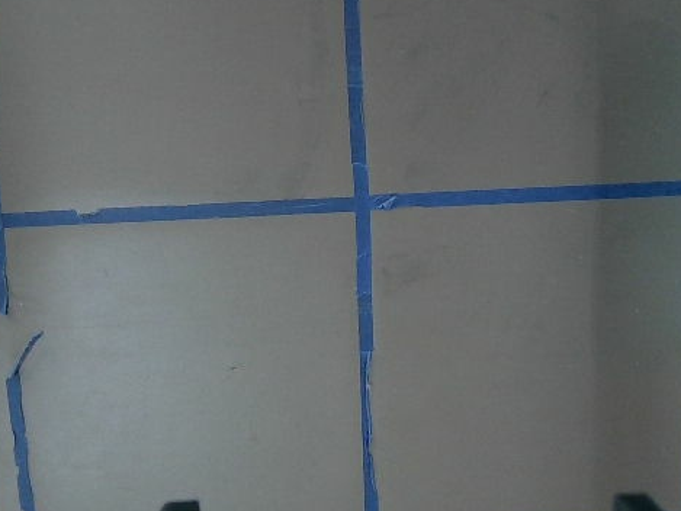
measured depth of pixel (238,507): 485 millimeters
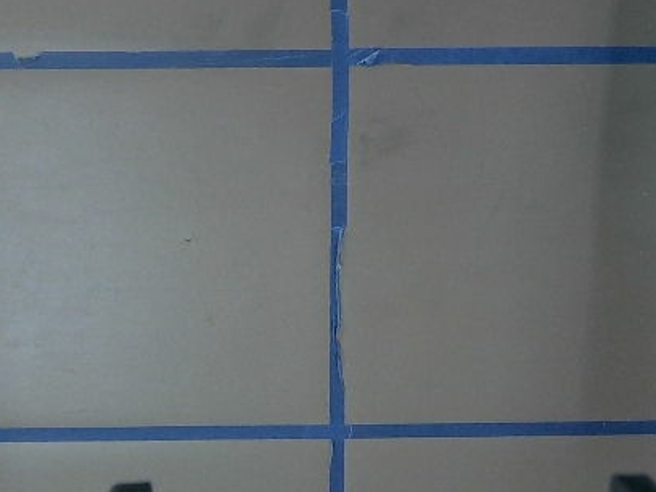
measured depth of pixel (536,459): 507 millimeters
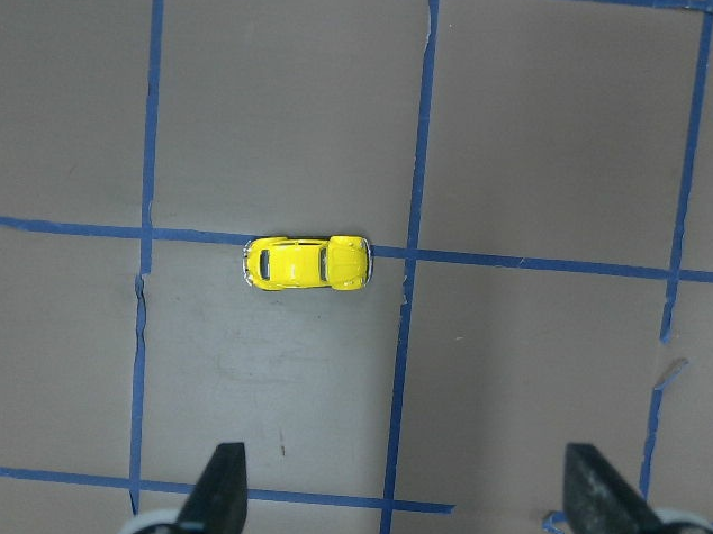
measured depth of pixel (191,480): 496 millimeters
